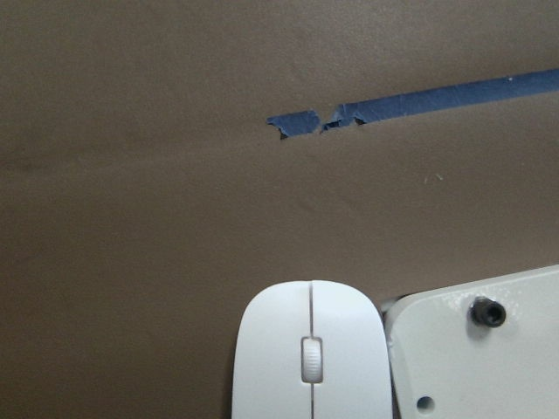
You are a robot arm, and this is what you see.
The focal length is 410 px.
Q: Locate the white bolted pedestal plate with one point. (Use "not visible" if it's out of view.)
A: x=475, y=344
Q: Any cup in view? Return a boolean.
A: False
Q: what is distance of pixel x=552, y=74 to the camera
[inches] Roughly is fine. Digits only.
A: 7
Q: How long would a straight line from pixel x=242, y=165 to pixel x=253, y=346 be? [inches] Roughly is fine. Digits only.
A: 3
